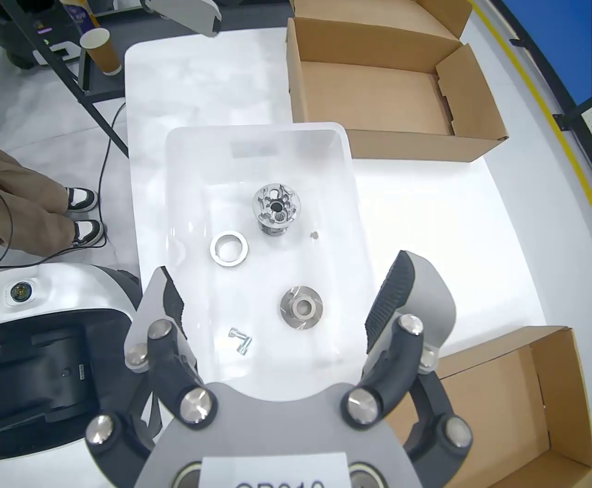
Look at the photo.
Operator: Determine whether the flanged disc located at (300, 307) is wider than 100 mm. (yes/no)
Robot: No
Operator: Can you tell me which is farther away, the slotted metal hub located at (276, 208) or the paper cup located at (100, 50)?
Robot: The paper cup
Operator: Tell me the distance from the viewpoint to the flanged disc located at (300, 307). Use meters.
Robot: ~0.278 m
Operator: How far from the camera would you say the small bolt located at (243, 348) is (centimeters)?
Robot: ~26.6 cm
